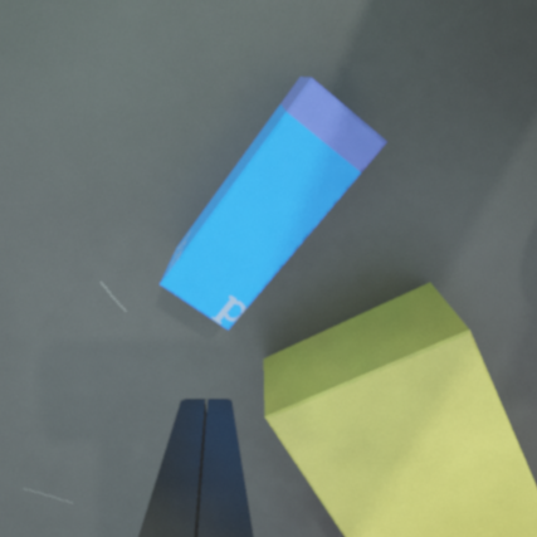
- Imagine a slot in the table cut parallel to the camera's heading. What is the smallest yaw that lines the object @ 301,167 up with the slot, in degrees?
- about 41 deg
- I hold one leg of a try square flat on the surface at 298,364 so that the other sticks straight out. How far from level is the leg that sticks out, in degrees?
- about 0 deg
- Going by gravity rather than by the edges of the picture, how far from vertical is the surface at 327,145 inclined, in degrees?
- about 90 deg
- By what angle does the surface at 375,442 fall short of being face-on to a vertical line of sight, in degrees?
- about 0 deg
